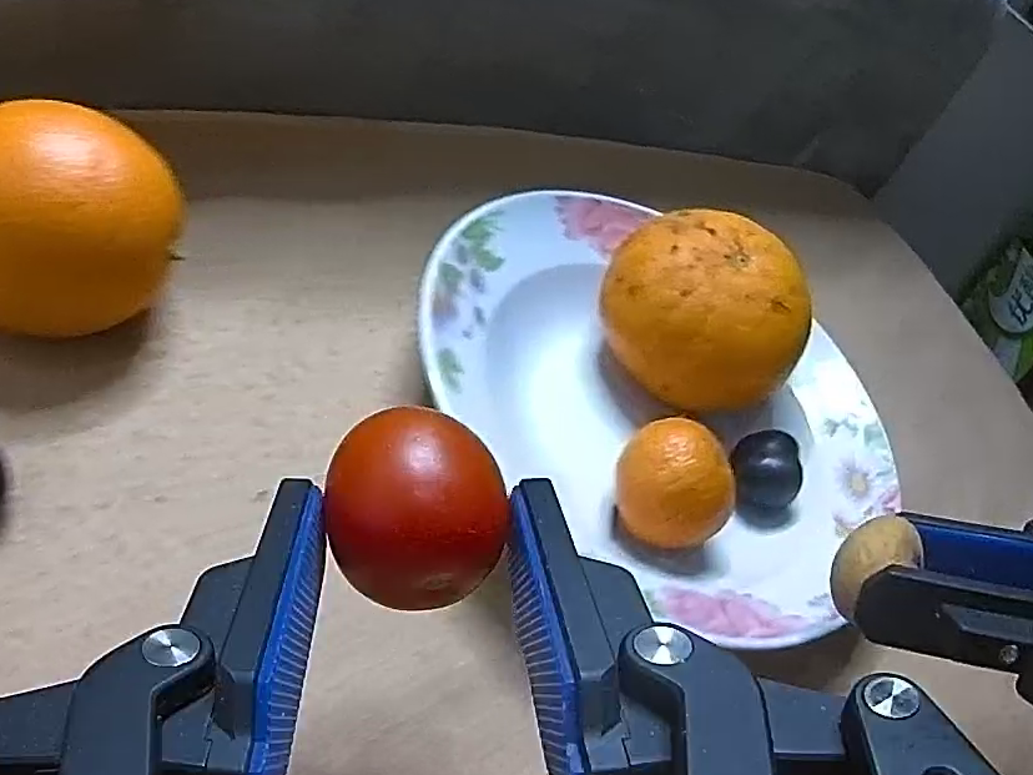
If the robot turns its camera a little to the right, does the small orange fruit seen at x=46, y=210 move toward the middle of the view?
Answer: No
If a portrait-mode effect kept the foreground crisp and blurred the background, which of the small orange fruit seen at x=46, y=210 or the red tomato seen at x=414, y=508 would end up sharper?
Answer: The red tomato
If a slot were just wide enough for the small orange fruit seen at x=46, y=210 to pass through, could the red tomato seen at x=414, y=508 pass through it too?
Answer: Yes
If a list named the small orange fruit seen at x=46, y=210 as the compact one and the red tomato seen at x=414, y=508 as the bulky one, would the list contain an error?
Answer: Yes
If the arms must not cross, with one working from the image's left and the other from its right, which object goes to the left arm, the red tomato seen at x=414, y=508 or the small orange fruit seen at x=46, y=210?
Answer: The small orange fruit
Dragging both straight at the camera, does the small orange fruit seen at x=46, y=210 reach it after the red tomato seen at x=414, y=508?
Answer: Yes
